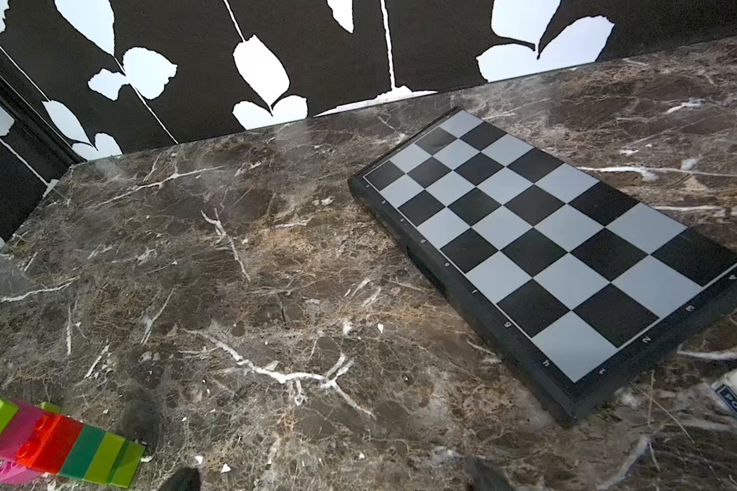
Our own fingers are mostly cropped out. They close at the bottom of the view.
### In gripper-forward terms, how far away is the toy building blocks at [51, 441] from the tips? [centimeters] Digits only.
9.9

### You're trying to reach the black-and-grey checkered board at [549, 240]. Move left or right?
right

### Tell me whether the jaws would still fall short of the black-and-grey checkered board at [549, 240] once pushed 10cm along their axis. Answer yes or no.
Yes.

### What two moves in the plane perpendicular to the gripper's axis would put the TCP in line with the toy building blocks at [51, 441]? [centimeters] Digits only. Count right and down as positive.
-18.7, 10.5

